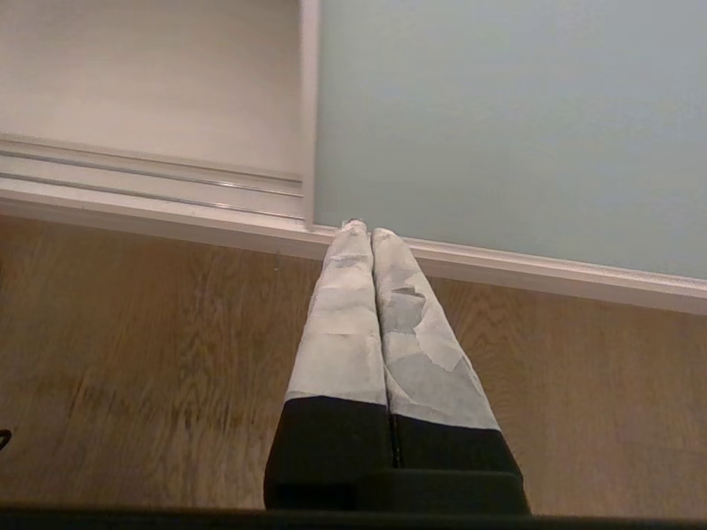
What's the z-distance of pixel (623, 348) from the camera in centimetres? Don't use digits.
seventy-six centimetres

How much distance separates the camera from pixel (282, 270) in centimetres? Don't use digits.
seventy-five centimetres

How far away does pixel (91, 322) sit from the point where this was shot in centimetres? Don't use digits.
sixty-eight centimetres

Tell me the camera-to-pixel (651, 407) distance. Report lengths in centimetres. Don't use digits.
seventy-three centimetres

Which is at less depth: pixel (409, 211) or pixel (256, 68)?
pixel (409, 211)

